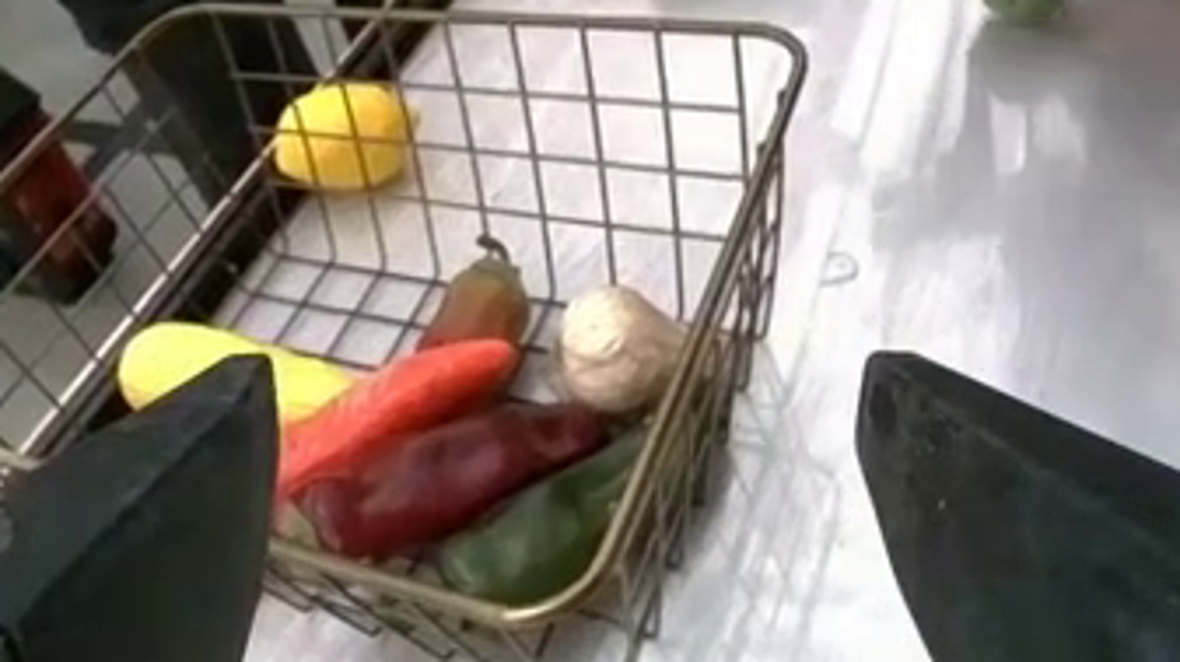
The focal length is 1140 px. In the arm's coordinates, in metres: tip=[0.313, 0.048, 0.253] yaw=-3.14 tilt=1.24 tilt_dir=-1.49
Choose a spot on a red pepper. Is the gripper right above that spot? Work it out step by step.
Red pepper: pixel (456, 467)
Spot straight below the gripper: below the picture
Offset right in the picture ≈ -0.060 m
Offset up in the picture ≈ 0.154 m
Picture right, in the arm's axes = (cos(yaw), sin(yaw)) = (cos(-3.14), sin(-3.14)) = (-1.000, -0.002)
Picture up, in the arm's axes = (-sin(yaw), cos(yaw)) = (0.002, -1.000)
Move = offset right × picture right + offset up × picture up = -0.060 × (-1.000, -0.002) + 0.154 × (0.002, -1.000) = (0.060, -0.154) m
Target = tip + move = (0.313, 0.048) + (0.060, -0.154) = (0.373, -0.106) m
Length of the move = √(0.060² + (-0.154)²) = 0.165 m
Lined up (within 0.02 m)? 0.165 ≥ 0.02, so no
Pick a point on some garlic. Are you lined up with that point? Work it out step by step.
Garlic: pixel (618, 345)
Spot straight below the gripper: below the picture
Offset right in the picture ≈ -0.006 m
Offset up in the picture ≈ 0.210 m
Picture right, in the arm's axes = (cos(yaw), sin(yaw)) = (cos(-3.14), sin(-3.14)) = (-1.000, -0.002)
Picture up, in the arm's axes = (-sin(yaw), cos(yaw)) = (0.002, -1.000)
Move = offset right × picture right + offset up × picture up = -0.006 × (-1.000, -0.002) + 0.210 × (0.002, -1.000) = (0.006, -0.210) m
Target = tip + move = (0.313, 0.048) + (0.006, -0.210) = (0.319, -0.162) m
Length of the move = √(0.006² + (-0.210)²) = 0.210 m
Lined up (within 0.02 m)? 0.210 ≥ 0.02, so no
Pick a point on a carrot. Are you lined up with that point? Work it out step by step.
Carrot: pixel (425, 390)
Spot straight below the gripper: below the picture
Offset right in the picture ≈ -0.072 m
Offset up in the picture ≈ 0.190 m
Picture right, in the arm's axes = (cos(yaw), sin(yaw)) = (cos(-3.14), sin(-3.14)) = (-1.000, -0.002)
Picture up, in the arm's axes = (-sin(yaw), cos(yaw)) = (0.002, -1.000)
Move = offset right × picture right + offset up × picture up = -0.072 × (-1.000, -0.002) + 0.190 × (0.002, -1.000) = (0.072, -0.190) m
Target = tip + move = (0.313, 0.048) + (0.072, -0.190) = (0.385, -0.142) m
Length of the move = √(0.072² + (-0.190)²) = 0.203 m
Lined up (within 0.02 m)? 0.203 ≥ 0.02, so no
